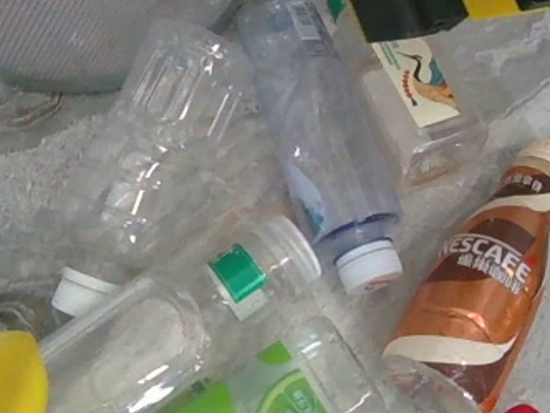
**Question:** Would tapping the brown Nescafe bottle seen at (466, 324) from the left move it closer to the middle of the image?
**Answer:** no

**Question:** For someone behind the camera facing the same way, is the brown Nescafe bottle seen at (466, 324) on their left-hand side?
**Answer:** no

